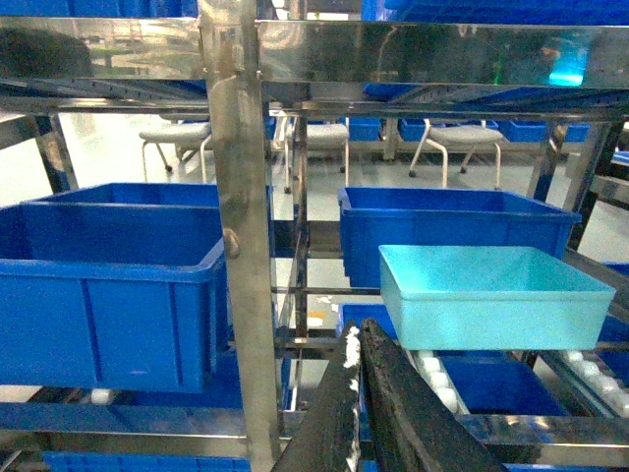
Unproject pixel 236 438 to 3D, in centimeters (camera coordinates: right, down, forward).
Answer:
(-9.5, 21.7, 44.5)

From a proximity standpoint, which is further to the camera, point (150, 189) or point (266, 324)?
point (150, 189)

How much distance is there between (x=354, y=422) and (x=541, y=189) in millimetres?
1193

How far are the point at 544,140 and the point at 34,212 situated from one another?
118.5cm

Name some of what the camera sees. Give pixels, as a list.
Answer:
- light turquoise bin (492, 294)

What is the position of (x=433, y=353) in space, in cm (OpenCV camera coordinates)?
(17.5, 17.0, 61.9)

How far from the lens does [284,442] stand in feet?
1.451

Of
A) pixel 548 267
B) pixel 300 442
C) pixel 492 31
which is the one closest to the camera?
pixel 300 442

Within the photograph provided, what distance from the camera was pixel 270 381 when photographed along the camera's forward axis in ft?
1.301

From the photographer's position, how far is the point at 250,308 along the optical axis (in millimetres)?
356

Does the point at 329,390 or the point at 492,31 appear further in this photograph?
the point at 492,31

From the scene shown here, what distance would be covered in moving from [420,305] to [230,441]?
31.0cm

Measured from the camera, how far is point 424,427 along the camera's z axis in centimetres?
6.6

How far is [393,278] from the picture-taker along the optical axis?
62.9 centimetres

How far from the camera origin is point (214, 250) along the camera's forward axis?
0.505 meters

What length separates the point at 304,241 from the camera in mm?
1114

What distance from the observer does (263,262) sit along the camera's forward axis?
0.334 metres

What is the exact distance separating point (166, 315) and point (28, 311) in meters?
0.160
